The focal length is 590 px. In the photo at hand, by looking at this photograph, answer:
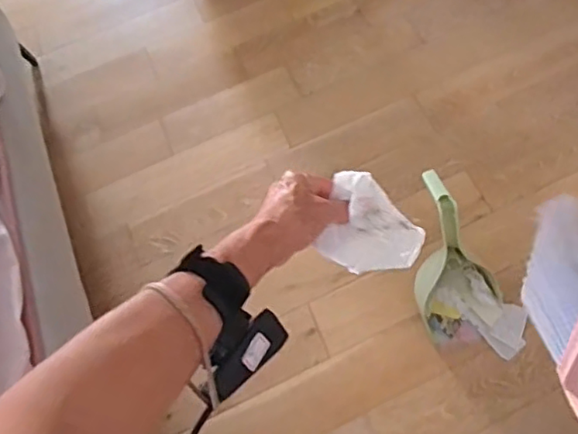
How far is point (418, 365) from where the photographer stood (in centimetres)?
119.6

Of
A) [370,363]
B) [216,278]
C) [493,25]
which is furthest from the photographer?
[493,25]

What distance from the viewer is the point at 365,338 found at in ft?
4.09

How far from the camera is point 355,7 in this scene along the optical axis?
60.11 inches

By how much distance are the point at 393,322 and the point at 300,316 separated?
19.5 cm

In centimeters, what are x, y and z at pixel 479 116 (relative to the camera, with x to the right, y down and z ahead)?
(45.6, -23.9, 134.2)

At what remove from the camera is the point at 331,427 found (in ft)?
3.98

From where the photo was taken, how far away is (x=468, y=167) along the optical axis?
130.8 centimetres

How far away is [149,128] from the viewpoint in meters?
1.50

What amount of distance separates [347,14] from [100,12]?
27.85 inches

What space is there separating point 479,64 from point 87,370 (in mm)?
1288

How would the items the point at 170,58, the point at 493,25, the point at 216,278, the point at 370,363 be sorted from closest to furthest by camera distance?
the point at 216,278
the point at 370,363
the point at 493,25
the point at 170,58

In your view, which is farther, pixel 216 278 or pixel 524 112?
pixel 524 112

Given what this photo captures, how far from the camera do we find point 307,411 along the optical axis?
4.033ft

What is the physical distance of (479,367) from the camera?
45.87 inches

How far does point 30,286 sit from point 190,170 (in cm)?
50.7

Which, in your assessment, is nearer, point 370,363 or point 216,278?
point 216,278

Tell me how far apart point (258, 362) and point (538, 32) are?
4.235 feet

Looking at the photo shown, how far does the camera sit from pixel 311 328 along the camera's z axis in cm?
127.4

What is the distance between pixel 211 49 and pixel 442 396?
1.03 meters

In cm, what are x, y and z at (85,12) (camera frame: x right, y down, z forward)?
(-57.3, -58.8, 167.4)

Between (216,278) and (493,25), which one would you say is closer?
(216,278)

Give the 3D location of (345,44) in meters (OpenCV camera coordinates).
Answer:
(0.149, -0.454, 1.487)
